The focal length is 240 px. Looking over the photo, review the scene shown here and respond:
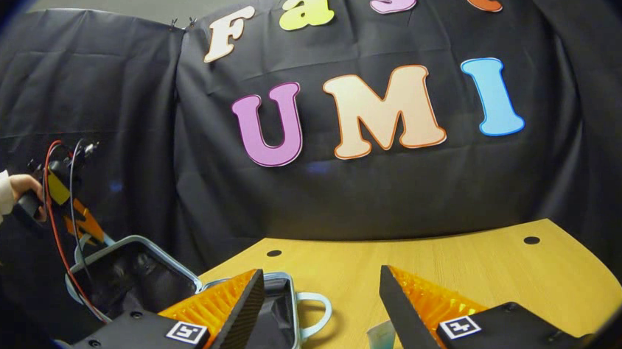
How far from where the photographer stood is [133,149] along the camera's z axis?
0.810 meters

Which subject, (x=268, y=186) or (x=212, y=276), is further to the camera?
(x=268, y=186)

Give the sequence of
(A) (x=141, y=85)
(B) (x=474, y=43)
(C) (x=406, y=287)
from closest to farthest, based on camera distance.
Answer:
(C) (x=406, y=287) < (B) (x=474, y=43) < (A) (x=141, y=85)

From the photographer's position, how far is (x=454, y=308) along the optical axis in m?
0.081

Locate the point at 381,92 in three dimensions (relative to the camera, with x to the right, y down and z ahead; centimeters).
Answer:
(23.1, -30.9, 70.6)

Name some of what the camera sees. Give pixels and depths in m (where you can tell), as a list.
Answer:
- small pale-blue hard-shell suitcase [278, 321]
- small translucent teal bottle [381, 341]: 0.238 m
- white sleeve [7, 196]
- suitcase handle [317, 314]: 0.438 m
- yellow wooden tabletop [475, 266]: 0.472 m

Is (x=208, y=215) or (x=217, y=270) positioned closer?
(x=217, y=270)

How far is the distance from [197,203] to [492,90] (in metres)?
1.323

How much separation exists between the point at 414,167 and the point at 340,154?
25.0 cm

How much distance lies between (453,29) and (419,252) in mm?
904

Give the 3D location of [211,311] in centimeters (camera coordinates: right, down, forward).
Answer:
(-5.0, 7.8, 9.0)

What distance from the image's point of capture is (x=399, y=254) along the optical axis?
65.5 cm

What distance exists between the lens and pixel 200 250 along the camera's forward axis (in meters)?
1.075

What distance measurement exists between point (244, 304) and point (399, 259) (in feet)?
2.099

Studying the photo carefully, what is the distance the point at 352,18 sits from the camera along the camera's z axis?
2.308 feet

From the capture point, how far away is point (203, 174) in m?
1.005

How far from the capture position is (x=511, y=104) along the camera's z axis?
0.535m

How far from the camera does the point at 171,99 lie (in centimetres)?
99.0
